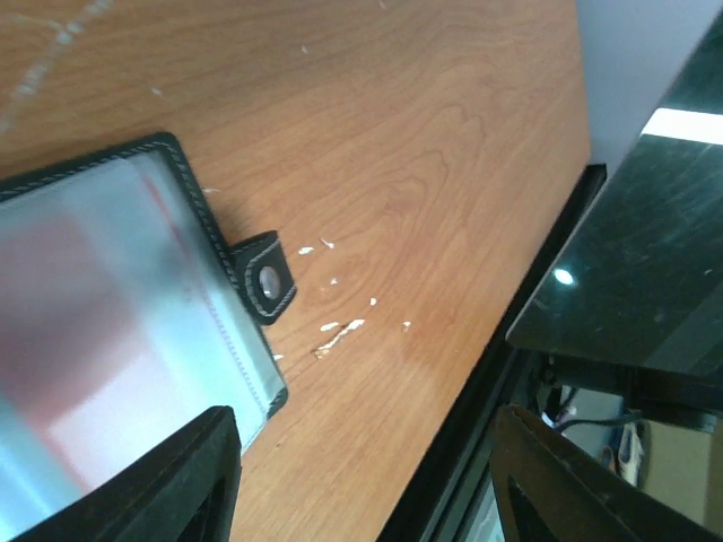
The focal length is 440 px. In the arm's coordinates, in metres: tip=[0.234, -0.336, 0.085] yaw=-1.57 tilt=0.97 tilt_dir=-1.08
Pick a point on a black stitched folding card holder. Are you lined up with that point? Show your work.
Black stitched folding card holder: at (131, 309)
Spot straight below the gripper: (203, 384)
Offset right in the picture ~ -0.021 m
Offset up in the picture ~ 0.025 m
Picture right, in the arm's axes = (cos(yaw), sin(yaw)) = (cos(-1.57), sin(-1.57)) = (0.001, -1.000)
Picture up, in the arm's axes = (-sin(yaw), cos(yaw)) = (1.000, 0.001)
Move = offset right * picture right + offset up * picture up = -0.021 * (0.001, -1.000) + 0.025 * (1.000, 0.001) = (0.025, 0.021) m
Target = tip + move = (0.234, -0.336) + (0.025, 0.021) = (0.259, -0.315) m
Length of the move = sqrt(0.025**2 + 0.021**2) = 0.033 m
Lined up (within 0.02 m)? 0.033 >= 0.02, so no
